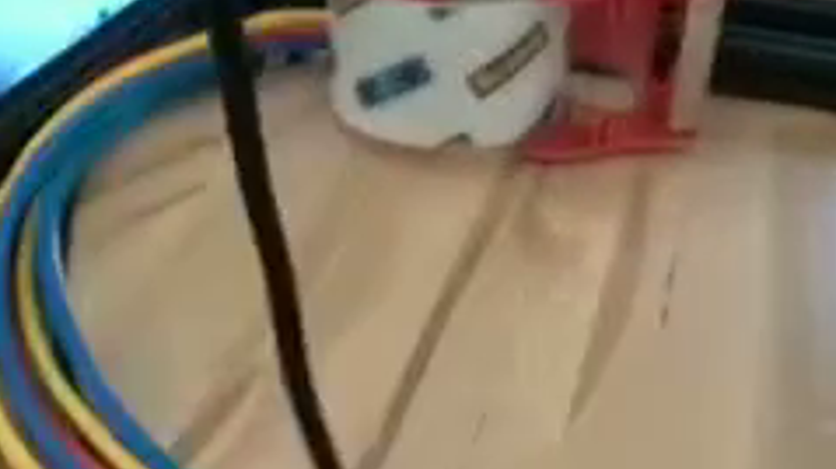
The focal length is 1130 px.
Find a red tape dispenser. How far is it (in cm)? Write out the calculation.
Location: (522, 40)
Edges: (333, 22), (708, 65)
Span in the image = √((708 − 333)² + (65 − 22)²) = 377 px
Actual span ≈ 12.7 cm
Distance = focal length × actual span ÷ span in the image = 1130 × 12.7 ÷ 377 = 38.1 cm
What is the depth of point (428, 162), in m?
0.382
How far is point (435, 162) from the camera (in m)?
0.383
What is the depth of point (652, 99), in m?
0.390
